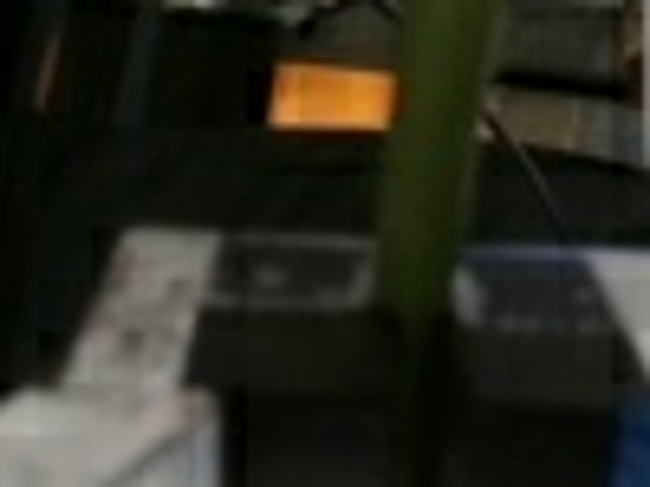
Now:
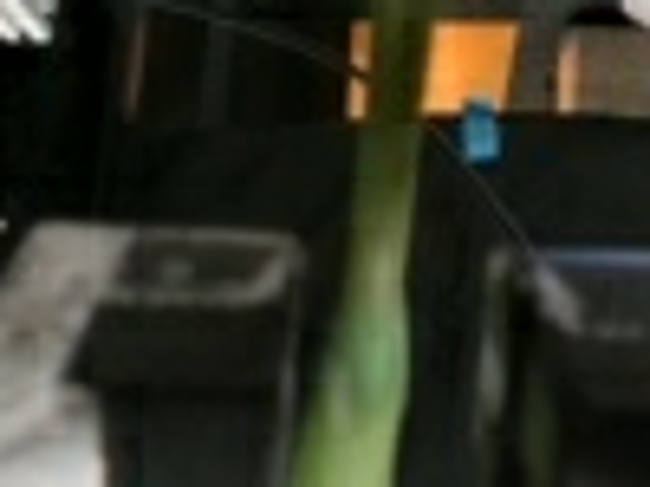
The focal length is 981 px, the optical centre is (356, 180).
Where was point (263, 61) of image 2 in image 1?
[182, 92]
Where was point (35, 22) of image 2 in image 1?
out of view
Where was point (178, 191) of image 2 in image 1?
[86, 187]
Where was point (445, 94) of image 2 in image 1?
hidden
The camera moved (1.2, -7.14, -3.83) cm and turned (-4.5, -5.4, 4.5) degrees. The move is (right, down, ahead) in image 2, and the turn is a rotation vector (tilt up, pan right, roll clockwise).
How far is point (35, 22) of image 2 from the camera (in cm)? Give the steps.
Same point in image 1: out of view, so can't triangulate
Estimated depth ≈ 51.8 cm
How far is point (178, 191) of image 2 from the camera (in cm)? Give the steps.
Same point in image 1: (86, 187)
Lens distortion: small
With the camera's turn undone = (86, 187) rotated by (4.5, 5.4, -4.5) degrees = (181, 128)
Disparity in y = 128 - 191 = -63 px
Pixels from centre = 128 - 180 = -52 px
Depth = (focal length × move down - pixels from centre × move ahead) / disparity = (981 × (-7.14) - (-52) × (-3.83)) / (-63) = (-7004.34 - 199.16) / (-63) = -7203.5 / (-63) = 114.3 cm
